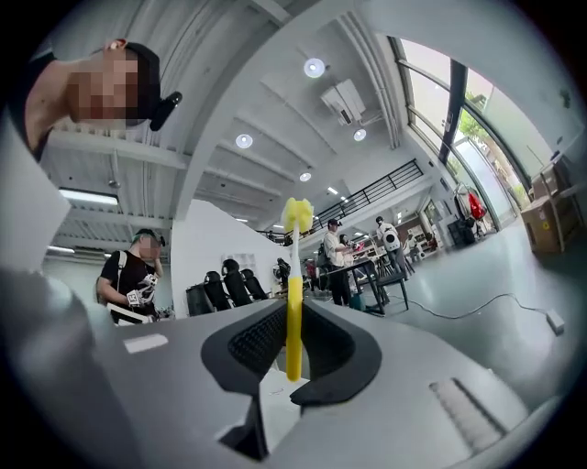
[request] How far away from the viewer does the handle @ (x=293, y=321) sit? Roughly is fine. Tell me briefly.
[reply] About 0.1 metres from the camera.
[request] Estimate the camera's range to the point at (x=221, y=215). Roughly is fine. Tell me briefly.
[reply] The camera is 3.9 metres from the point at (x=221, y=215).
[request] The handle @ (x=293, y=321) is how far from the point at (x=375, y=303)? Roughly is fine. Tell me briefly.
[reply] My estimate is 2.4 metres.
